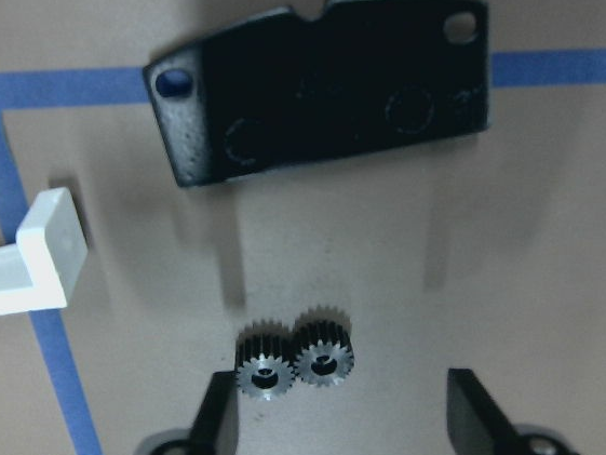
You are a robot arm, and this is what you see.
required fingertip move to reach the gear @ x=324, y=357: left: 0.5 centimeters, up: 0.5 centimeters, forward: 1.7 centimeters
